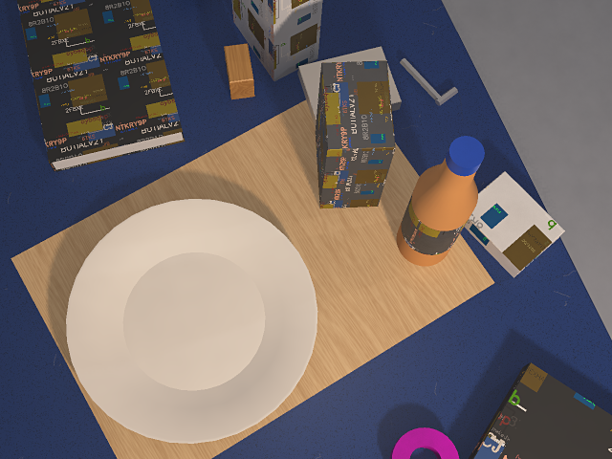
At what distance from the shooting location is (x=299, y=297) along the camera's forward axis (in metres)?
0.899

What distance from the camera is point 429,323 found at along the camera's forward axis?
91.2 cm

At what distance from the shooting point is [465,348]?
904mm

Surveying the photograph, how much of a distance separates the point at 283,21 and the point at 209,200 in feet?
0.671

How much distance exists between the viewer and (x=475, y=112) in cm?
99.8

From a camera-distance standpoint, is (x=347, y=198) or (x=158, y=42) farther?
(x=158, y=42)

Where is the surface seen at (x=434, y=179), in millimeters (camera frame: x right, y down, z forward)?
(117, -46, 780)

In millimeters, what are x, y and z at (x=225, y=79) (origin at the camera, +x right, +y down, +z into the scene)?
(-94, -175, 1003)

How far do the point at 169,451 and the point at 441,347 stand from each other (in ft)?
0.981

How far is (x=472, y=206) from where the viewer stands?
80.1 centimetres

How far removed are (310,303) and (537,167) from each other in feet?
3.353

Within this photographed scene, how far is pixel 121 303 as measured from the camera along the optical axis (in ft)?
2.965

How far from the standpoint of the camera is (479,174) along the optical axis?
0.972 m

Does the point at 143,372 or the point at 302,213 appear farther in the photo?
the point at 302,213

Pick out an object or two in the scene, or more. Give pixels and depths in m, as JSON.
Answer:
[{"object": "plate", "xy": [191, 320], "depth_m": 0.901}, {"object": "hex key", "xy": [426, 85], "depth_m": 0.999}, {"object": "box", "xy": [512, 225], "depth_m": 0.923}]

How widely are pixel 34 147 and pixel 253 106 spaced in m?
0.251

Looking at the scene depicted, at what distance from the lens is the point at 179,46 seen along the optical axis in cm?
101.6
